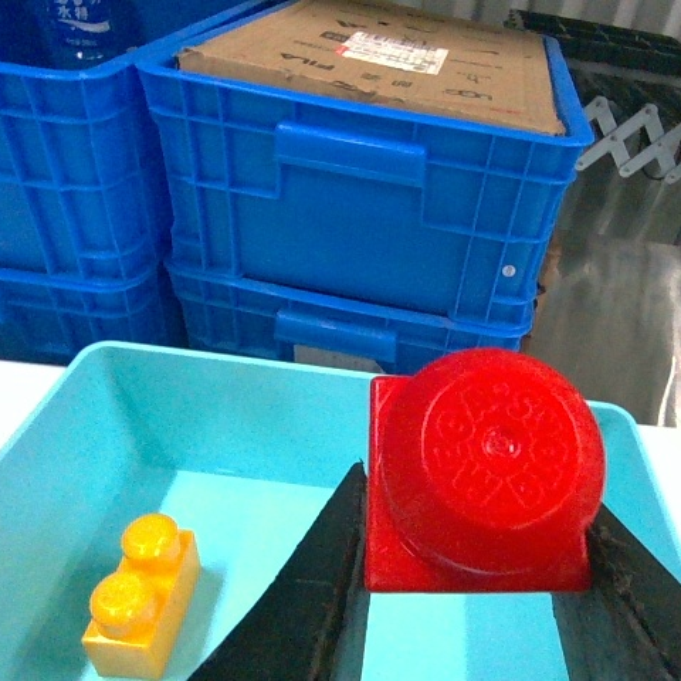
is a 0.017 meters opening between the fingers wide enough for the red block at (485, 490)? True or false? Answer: False
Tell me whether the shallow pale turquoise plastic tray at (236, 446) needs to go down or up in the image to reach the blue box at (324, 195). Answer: Up
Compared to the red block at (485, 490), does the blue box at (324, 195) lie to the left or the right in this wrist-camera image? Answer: Left
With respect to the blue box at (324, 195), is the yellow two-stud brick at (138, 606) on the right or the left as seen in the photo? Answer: Left
